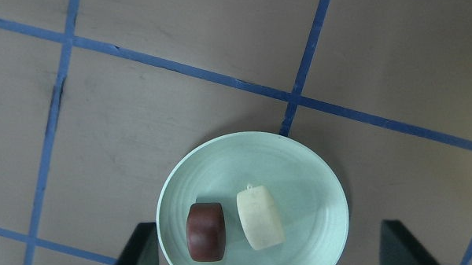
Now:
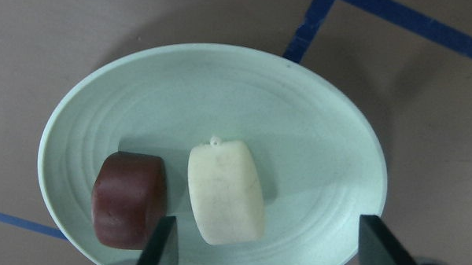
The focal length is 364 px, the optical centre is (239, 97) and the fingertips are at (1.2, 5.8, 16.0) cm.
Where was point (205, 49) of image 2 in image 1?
[239, 135]
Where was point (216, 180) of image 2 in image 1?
[252, 204]
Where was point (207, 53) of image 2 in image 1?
[240, 138]
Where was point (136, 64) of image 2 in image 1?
[207, 147]
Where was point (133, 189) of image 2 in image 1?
[208, 220]
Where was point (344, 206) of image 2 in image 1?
[330, 222]
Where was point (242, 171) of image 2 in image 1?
[265, 198]
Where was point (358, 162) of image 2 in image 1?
[329, 190]
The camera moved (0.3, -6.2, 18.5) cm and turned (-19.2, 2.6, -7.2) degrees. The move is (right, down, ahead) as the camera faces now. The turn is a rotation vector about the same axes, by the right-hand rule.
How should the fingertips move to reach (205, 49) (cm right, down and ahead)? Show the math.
Same point in image 1: (239, 135)
Lens distortion: small
Corrected for the turn = (239, 135) rotated by (19.2, -2.6, 7.2) degrees = (225, 10)
Disparity in y = 10 - 49 = -39 px
Pixels from centre = 10 - 97 = -87 px
Depth = (focal length · move down - pixels from centre · move ahead) / disparity = (364 · (-6.2) - (-87) · 18.5) / (-39) = (-2256.8 - (-1609.5)) / (-39) = -647.3 / (-39) = 16.6 cm
Right of the camera = (x - centre x) · depth / focal length = (205 - 239) · 16.6 / 364 = -1.6 cm
Down from the camera = (y - centre y) · depth / focal length = (49 - 97) · 16.6 / 364 = -2.2 cm
From the fingertips = (right, down, depth) - fingertips = (-1.6, -2.2, 16.6) - (1.2, 5.8, 16.0) = (-2.8, -8.0, 0.6) cm
Would the fingertips close on that exact spot? no
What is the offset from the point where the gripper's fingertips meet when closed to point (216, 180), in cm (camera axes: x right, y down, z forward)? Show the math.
Same point in image 1: (252, 204)
Lens distortion: small
Corrected for the turn = (252, 204) rotated by (19.2, -2.6, 7.2) degrees = (230, 79)
Disparity in y = 79 - 180 = -101 px
Pixels from centre = 79 - 97 = -18 px
Depth = (focal length · move down - pixels from centre · move ahead) / disparity = (364 · (-6.2) - (-18) · 18.5) / (-101) = (-2256.8 - (-333)) / (-101) = -1923.8 / (-101) = 19.0 cm
Right of the camera = (x - centre x) · depth / focal length = (216 - 239) · 19.0 / 364 = -1.2 cm
Down from the camera = (y - centre y) · depth / focal length = (180 - 97) · 19.0 / 364 = 4.3 cm
From the fingertips = (right, down, depth) - fingertips = (-1.2, 4.3, 19.0) - (1.2, 5.8, 16.0) = (-2.4, -1.5, 3.0) cm
Would the fingertips close on that exact spot? no
